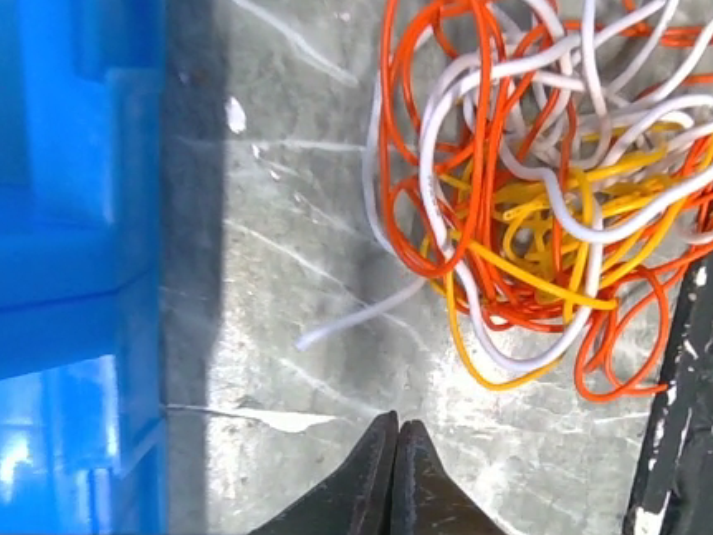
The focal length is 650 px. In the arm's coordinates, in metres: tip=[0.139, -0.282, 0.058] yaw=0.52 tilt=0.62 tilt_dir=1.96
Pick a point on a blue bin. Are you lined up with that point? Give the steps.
Blue bin: at (35, 434)
Spot straight below the gripper: (395, 370)
Offset right in the image ≈ -0.107 m
Offset up in the image ≈ -0.017 m
Image right, in the arm's axes = (cos(yaw), sin(yaw)) = (cos(0.52), sin(0.52)) = (0.868, 0.497)
Image up, in the arm's axes = (-sin(yaw), cos(yaw)) = (-0.497, 0.868)
Move = offset right * image right + offset up * image up = -0.107 * (0.868, 0.497) + (-0.017) * (-0.497, 0.868) = (-0.084, -0.068) m
Target = tip + move = (0.139, -0.282) + (-0.084, -0.068) = (0.055, -0.350) m
Length of the move = sqrt((-0.084)^2 + (-0.068)^2) = 0.108 m
Lined up (within 0.02 m)? 0.108 >= 0.02, so no
